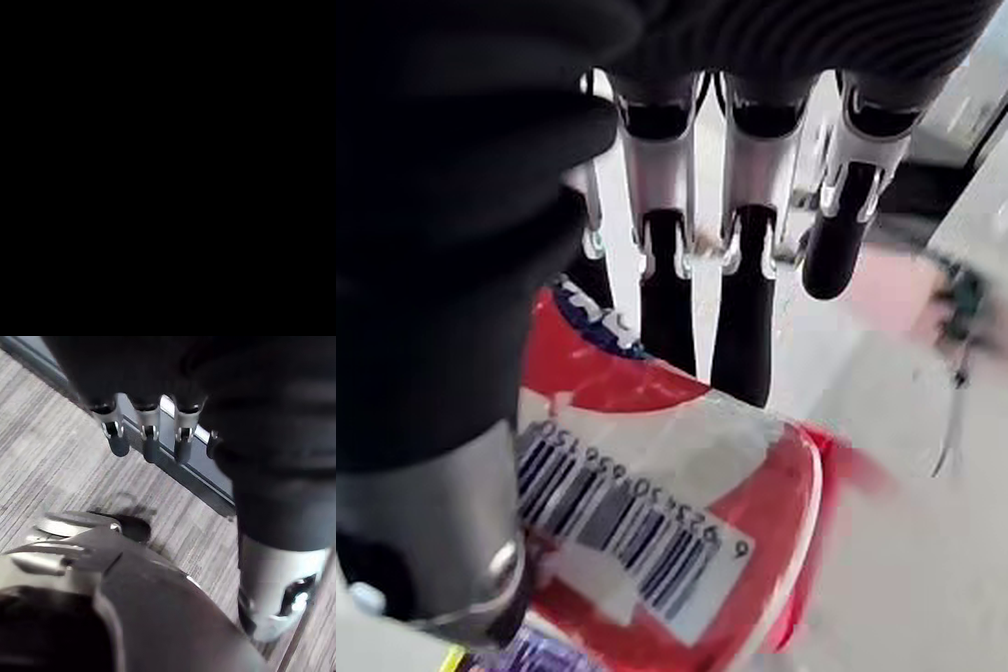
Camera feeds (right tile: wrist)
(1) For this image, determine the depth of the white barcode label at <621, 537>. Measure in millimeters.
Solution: Roughly 91 millimeters.
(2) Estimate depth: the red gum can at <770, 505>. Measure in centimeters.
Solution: 9.2 centimeters.
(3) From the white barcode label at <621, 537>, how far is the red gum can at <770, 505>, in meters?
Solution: Looks like 0.025 meters.
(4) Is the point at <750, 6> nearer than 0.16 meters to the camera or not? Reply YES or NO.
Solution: YES
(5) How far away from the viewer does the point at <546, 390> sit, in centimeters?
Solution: The camera is 10.1 centimeters from the point at <546, 390>.
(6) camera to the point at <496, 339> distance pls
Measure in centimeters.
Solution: I'd say 6.1 centimeters.
